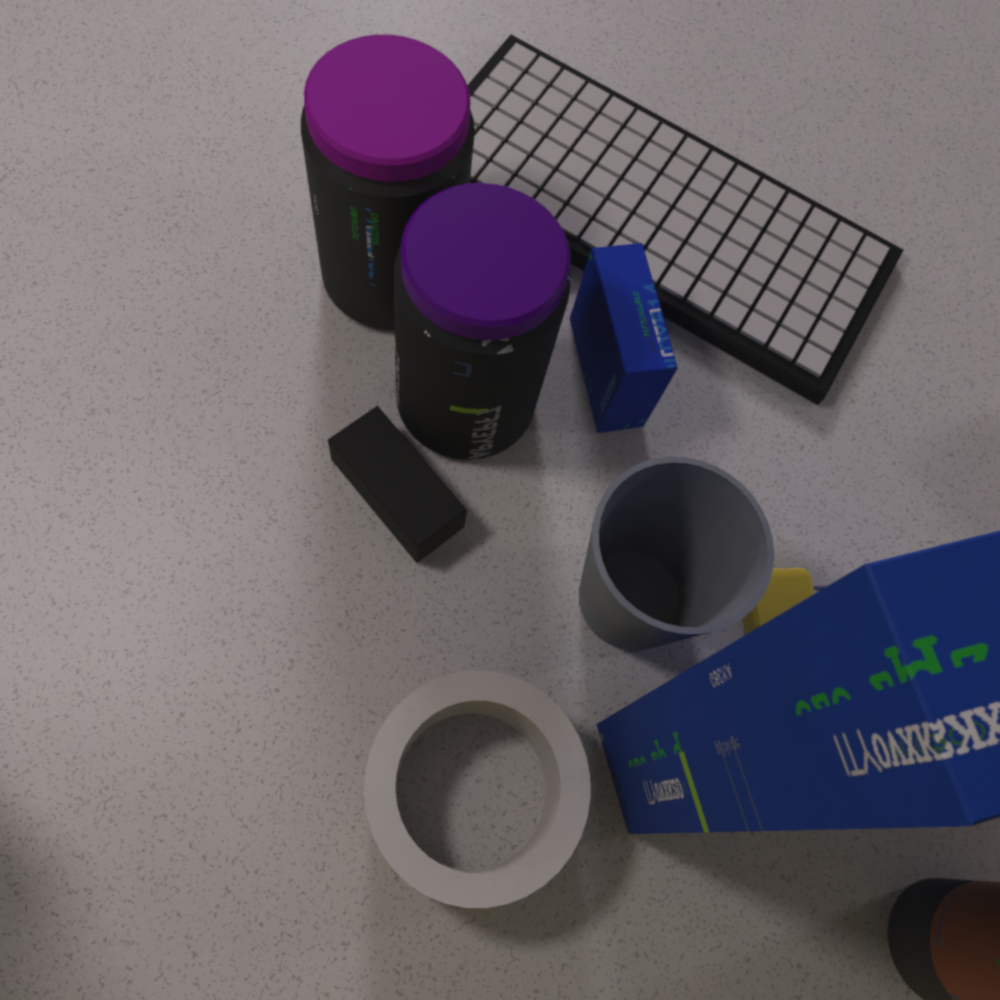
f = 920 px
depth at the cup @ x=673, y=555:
0.499 metres
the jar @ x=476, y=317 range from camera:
0.390 metres
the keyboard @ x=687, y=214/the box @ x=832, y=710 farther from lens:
The keyboard
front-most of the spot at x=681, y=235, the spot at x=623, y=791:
The spot at x=623, y=791
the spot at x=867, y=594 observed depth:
0.203 metres
